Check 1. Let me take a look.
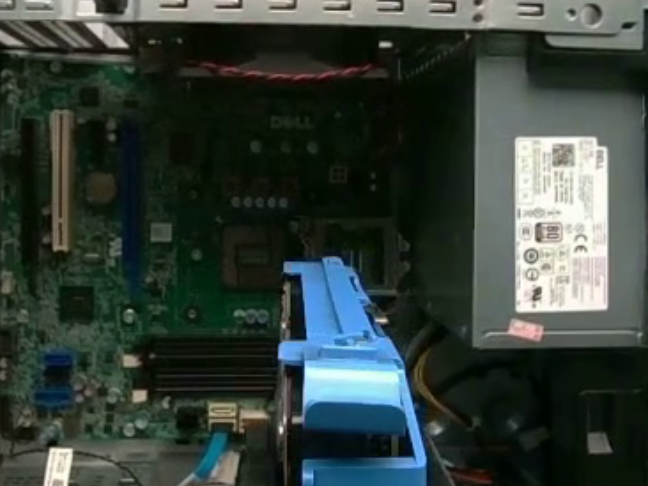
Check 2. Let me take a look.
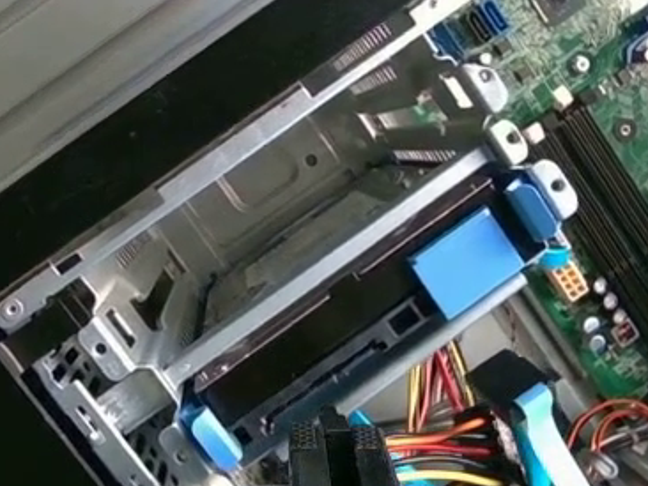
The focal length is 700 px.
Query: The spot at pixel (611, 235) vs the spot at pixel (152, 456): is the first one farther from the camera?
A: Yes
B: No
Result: A
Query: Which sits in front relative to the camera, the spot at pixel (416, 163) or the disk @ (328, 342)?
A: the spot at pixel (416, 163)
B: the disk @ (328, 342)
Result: B
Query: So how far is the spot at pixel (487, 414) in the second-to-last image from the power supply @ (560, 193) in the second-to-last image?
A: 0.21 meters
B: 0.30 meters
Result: A
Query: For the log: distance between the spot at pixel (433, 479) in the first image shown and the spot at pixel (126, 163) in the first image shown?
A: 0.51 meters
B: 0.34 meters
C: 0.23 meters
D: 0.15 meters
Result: B
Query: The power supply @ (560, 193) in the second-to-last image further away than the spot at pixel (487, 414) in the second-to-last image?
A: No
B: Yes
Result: A
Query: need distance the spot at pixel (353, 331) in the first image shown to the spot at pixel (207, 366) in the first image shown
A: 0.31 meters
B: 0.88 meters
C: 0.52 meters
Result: A
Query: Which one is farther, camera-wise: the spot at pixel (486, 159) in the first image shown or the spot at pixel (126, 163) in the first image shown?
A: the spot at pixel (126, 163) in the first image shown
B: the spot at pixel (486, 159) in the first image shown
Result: A
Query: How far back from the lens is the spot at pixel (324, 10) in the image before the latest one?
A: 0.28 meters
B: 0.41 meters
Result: A
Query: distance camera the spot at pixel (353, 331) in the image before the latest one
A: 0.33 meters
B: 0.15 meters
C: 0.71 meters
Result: B
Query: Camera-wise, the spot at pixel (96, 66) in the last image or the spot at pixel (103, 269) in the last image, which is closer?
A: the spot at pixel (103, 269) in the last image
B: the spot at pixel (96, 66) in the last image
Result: A
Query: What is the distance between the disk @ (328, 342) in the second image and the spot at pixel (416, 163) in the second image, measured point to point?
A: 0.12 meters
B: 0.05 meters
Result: A
